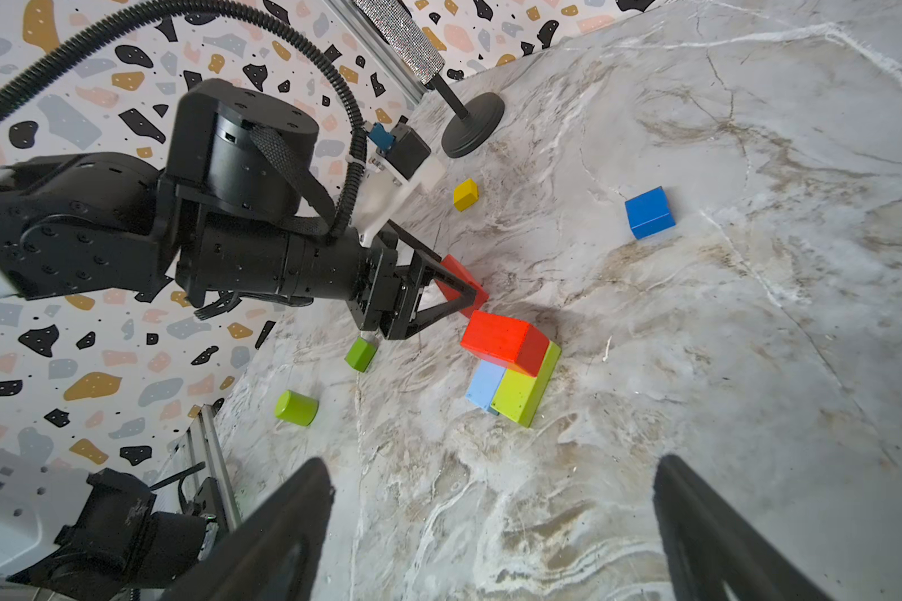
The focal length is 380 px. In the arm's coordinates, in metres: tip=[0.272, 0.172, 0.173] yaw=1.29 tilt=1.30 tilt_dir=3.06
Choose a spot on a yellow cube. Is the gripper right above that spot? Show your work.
Yellow cube: at (465, 194)
Going straight down, the gripper lands at: (676, 561)
Gap right in the picture ≈ -0.133 m
Gap up in the picture ≈ 0.355 m
Picture right, in the arm's axes = (cos(yaw), sin(yaw)) = (cos(1.29), sin(1.29)) = (0.277, 0.961)
Picture up, in the arm's axes = (-sin(yaw), cos(yaw)) = (-0.961, 0.277)
Move = gap right · picture right + gap up · picture up = -0.133 · (0.277, 0.961) + 0.355 · (-0.961, 0.277) = (-0.378, -0.029) m
Target = tip + move = (0.272, 0.172) + (-0.378, -0.029) = (-0.106, 0.143) m
Distance to move = √((-0.378)² + (-0.029)²) = 0.379 m
Lined up (within 0.02 m)? 0.379 ≥ 0.02, so no
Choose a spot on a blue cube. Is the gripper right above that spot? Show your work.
Blue cube: at (649, 213)
Going straight down, the gripper lands at: (676, 561)
Gap right in the picture ≈ 0.052 m, ignoring height (the point only appears left of the landing spot because of the viewpoint)
Gap up in the picture ≈ 0.194 m
Picture right, in the arm's axes = (cos(yaw), sin(yaw)) = (cos(1.29), sin(1.29)) = (0.277, 0.961)
Picture up, in the arm's axes = (-sin(yaw), cos(yaw)) = (-0.961, 0.277)
Move = gap right · picture right + gap up · picture up = 0.052 · (0.277, 0.961) + 0.194 · (-0.961, 0.277) = (-0.172, 0.104) m
Target = tip + move = (0.272, 0.172) + (-0.172, 0.104) = (0.100, 0.276) m
Distance to move = √((-0.172)² + 0.104²) = 0.201 m
Lined up (within 0.02 m)? 0.201 ≥ 0.02, so no
